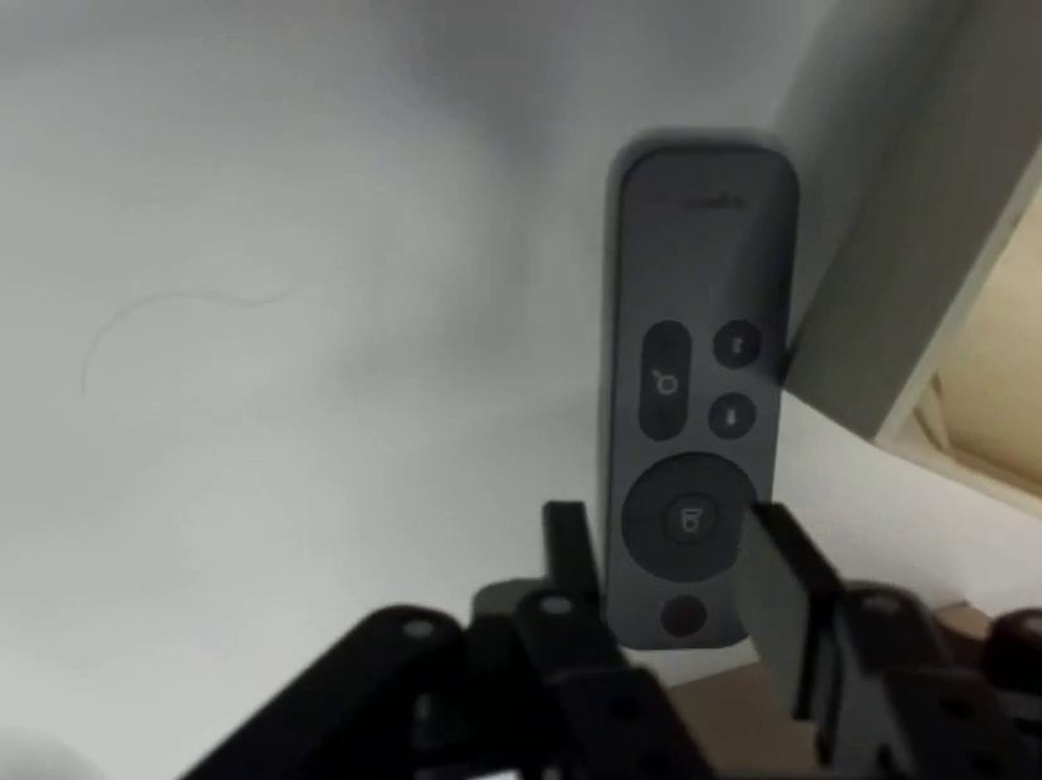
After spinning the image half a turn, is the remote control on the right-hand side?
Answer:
No.
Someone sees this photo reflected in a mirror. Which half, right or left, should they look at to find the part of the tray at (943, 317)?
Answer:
Left.
